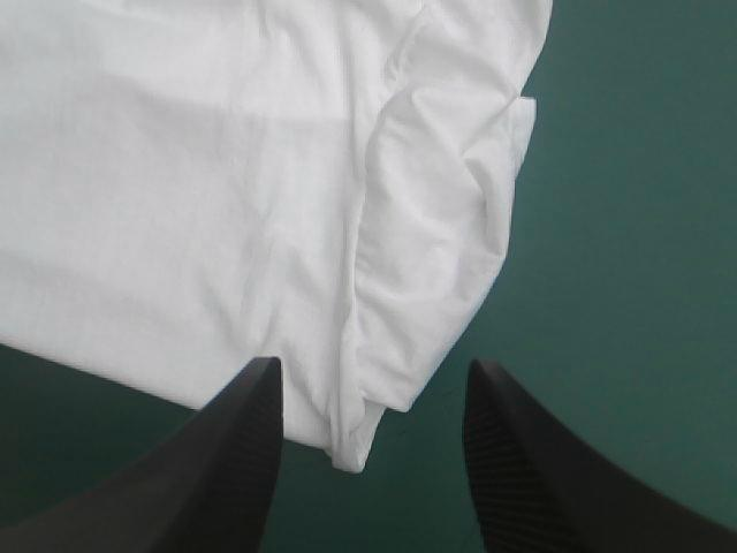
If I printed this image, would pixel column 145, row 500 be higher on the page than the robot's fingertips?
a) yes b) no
b)
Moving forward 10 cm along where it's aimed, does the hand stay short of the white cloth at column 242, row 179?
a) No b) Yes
b)
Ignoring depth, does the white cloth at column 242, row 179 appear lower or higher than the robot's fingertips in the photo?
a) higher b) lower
a)
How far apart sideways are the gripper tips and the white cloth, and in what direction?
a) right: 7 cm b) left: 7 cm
b)
